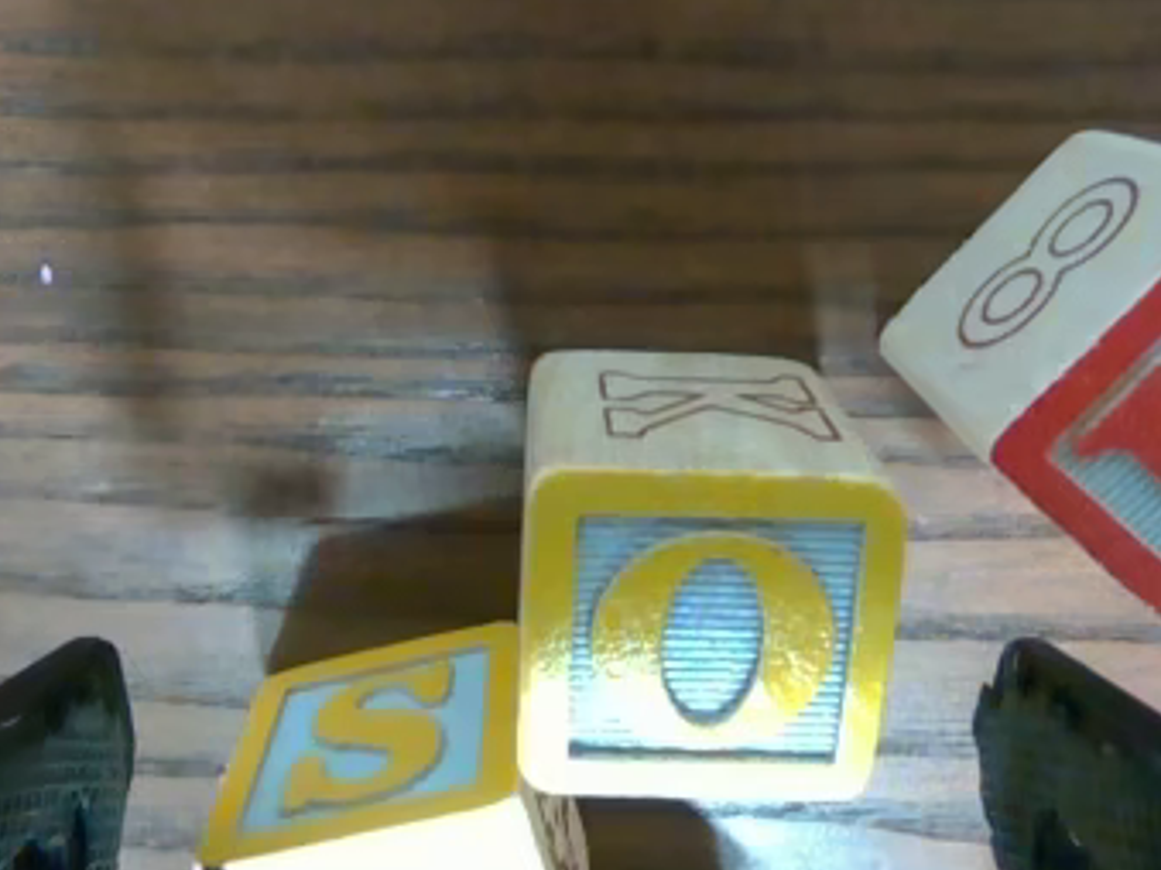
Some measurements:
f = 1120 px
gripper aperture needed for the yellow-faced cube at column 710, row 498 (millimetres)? 30 millimeters
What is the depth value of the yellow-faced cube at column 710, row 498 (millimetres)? 85 millimeters
